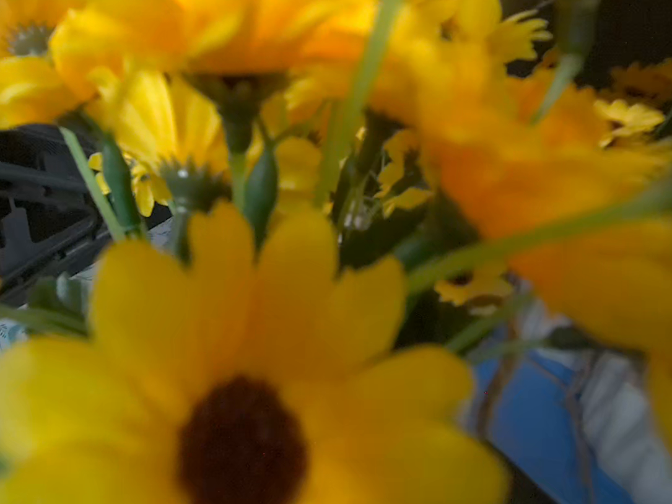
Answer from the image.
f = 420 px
What's the camera depth reading for the surface at <576, 404>?
a. 635 millimeters b. 295 millimeters
b.

depth check: the surface at <563, 493> beyond the surface at <306, 4>?
a. No b. Yes
b.

Quick check: how far is the surface at <563, 493> from the surface at <519, 480>?
a. 985 millimeters b. 2058 millimeters c. 226 millimeters d. 472 millimeters
c.

Range to the surface at <44, 462>?
a. 26 millimeters b. 84 millimeters c. 47 millimeters d. 151 millimeters
c.

